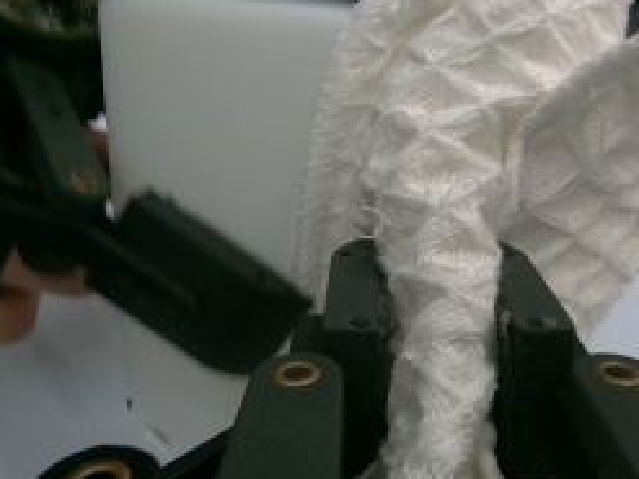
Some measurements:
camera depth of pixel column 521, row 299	8 cm
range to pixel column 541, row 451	8 cm
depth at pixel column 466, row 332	8 cm
